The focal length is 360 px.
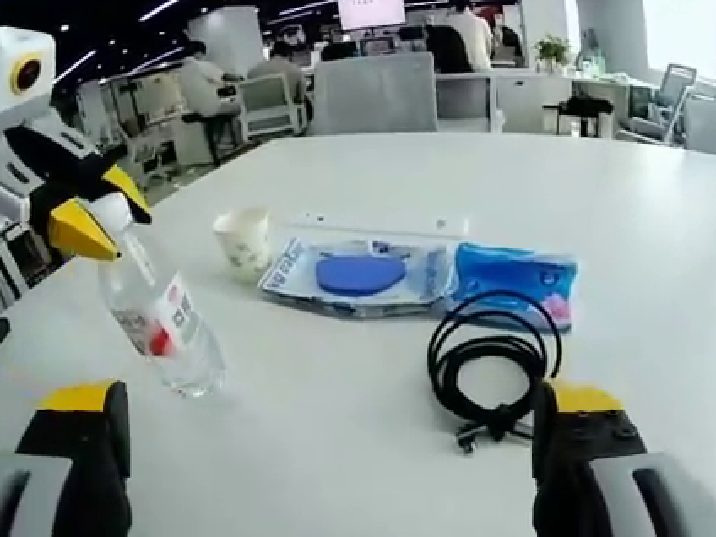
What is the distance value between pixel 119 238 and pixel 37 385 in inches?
13.29

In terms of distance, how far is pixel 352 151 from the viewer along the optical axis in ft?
3.152

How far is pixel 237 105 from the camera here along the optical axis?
332.2 cm

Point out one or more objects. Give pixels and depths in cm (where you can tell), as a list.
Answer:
- black coiled cable (492, 363)
- clear water bottle (156, 320)
- white power strip (394, 225): 55.9 cm
- blue disc (357, 272): 43.8 cm
- paper cup (244, 238): 43.9 cm
- blue tissue pack (514, 276): 35.4 cm

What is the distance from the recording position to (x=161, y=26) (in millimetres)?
4312

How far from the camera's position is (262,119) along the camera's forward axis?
2.796m

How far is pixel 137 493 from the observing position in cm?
21.7

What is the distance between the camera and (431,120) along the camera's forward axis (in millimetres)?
1116

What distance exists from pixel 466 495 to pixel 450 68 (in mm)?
2000

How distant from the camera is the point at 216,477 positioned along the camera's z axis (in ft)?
0.793

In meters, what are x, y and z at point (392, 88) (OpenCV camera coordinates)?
(0.132, -0.621, 1.132)

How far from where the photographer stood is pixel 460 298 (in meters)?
0.362

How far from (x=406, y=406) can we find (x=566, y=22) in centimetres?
581.2

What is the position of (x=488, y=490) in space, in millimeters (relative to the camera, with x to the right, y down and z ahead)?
(99, 166, 215)

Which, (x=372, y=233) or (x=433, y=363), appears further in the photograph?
(x=372, y=233)

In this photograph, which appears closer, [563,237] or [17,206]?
[17,206]

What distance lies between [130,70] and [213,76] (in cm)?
316.0
